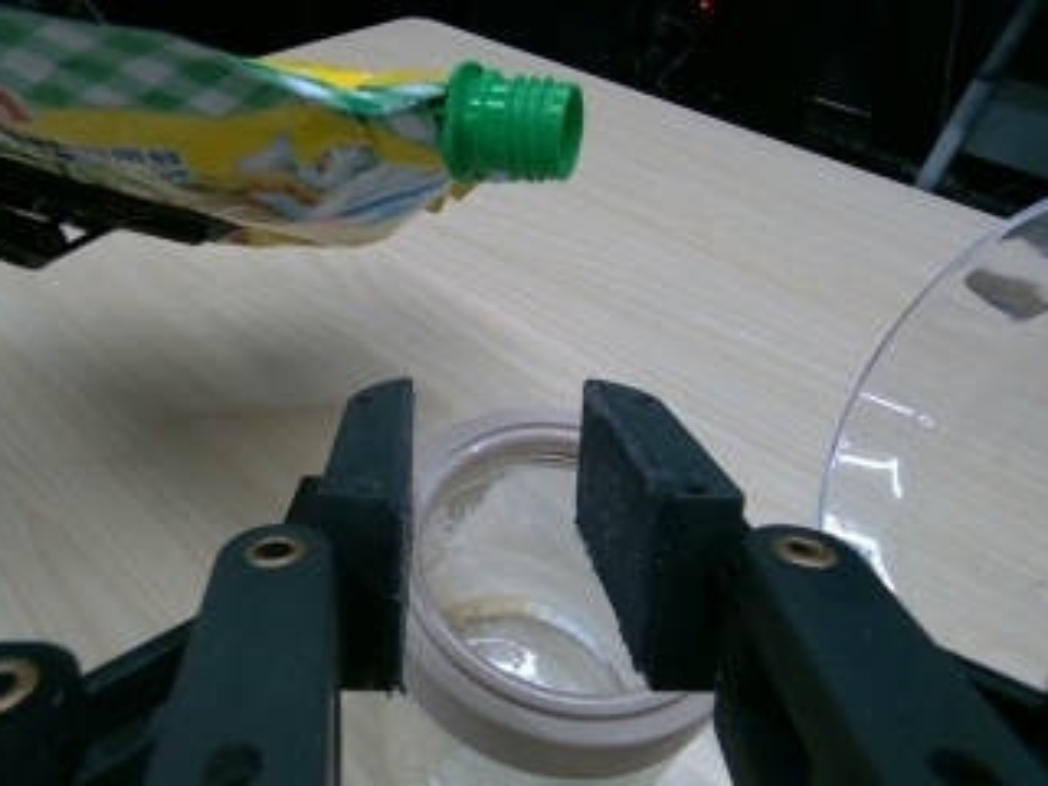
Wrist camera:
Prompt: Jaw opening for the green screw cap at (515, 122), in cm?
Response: around 1.6 cm

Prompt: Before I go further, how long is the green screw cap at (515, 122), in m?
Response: around 0.023 m

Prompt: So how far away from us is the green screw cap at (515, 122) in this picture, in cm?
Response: around 11.7 cm

